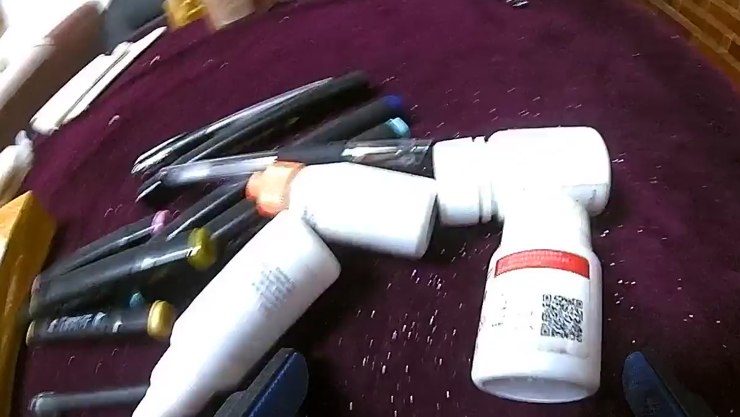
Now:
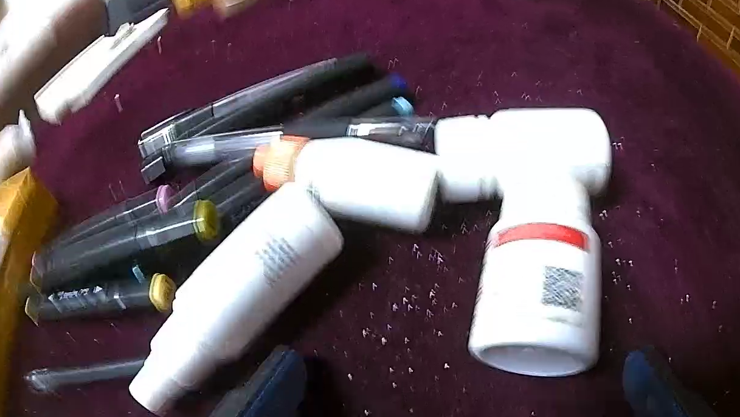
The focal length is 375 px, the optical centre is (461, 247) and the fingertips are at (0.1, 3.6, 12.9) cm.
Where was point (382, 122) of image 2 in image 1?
[378, 145]
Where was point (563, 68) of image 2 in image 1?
[562, 82]
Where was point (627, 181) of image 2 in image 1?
[627, 199]
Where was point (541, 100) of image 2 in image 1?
[539, 117]
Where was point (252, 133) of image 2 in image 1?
[248, 158]
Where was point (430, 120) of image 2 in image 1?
[427, 142]
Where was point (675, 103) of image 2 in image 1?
[675, 114]
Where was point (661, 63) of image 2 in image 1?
[660, 72]
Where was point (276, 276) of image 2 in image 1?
[273, 306]
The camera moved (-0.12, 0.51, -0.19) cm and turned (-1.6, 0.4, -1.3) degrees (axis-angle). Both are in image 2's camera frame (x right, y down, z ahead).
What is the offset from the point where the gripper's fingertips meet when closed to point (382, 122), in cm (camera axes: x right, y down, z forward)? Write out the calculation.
In image 1: (378, 145)
Lens distortion: too large to triangulate
Depth by eye ≈ 13.7 cm
Right of the camera ≈ -3.0 cm
Down from the camera ≈ -4.8 cm
Offset = (right, down, depth) − fingertips = (-3.0, -4.8, 13.7) − (0.1, 3.6, 12.9) = (-3.1, -8.4, 0.8) cm
Would the fingertips close on that exact spot? no
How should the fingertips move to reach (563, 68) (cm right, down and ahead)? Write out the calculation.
In image 1: (562, 82)
Lens distortion: too large to triangulate
Depth by eye ≈ 19.5 cm
Right of the camera ≈ 6.0 cm
Down from the camera ≈ -10.4 cm
Offset = (right, down, depth) − fingertips = (6.0, -10.4, 19.5) − (0.1, 3.6, 12.9) = (5.9, -14.0, 6.6) cm
Would the fingertips close on that exact spot? no
